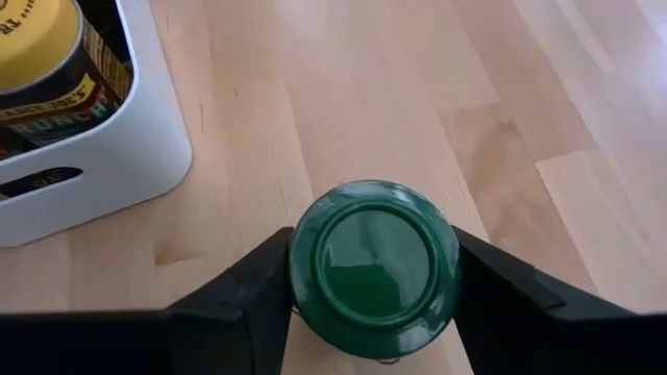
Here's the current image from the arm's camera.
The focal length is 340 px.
nearer the camera? point (479,77) or the green-capped jar at (372,264)
Reply in plain English.
Of point (479,77) and the green-capped jar at (372,264), nearest the camera position is the green-capped jar at (372,264).
Is point (134,253) further back in the scene than point (319,36)? (yes/no)
no
I'd like to know which is nearer the camera: point (35,78) or point (505,279). Reply in plain English.
Comparing point (35,78) with point (505,279), the nearer to the camera is point (505,279).
Estimate how far point (35,78) lies from the green-capped jar at (372,264) in the physical scene. Roughly is fine. Reply in plain English.
The green-capped jar at (372,264) and point (35,78) sit about 0.12 metres from each other.
What distance is point (227,209) from the camera at? Roughly is fine. Reply in plain English.
From where the picture was taken, point (227,209) is about 0.20 metres away.
what is distance of point (570,46) to the camera
Roughly is fine. Reply in plain English.
Relative to the camera, point (570,46) sits at a depth of 0.25 metres.
